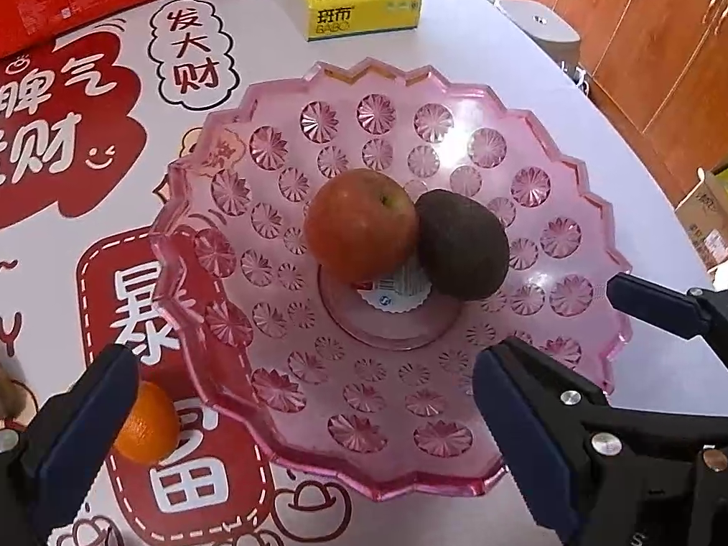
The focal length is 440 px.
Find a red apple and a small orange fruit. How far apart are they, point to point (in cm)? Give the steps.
Red apple: at (360, 226), depth ≈ 24.1 cm
Small orange fruit: at (149, 434), depth ≈ 19.2 cm
Difference in the image plane ≈ 14.8 cm
Depth difference = 24.1 - 19.2 = 4.9 cm
Distance = sqrt(difference in the image plane^2 + depth difference^2) = sqrt(14.8^2 + 4.9^2) = 15.6 cm
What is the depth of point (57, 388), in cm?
23.3
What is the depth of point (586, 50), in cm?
150.3
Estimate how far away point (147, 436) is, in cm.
19.2
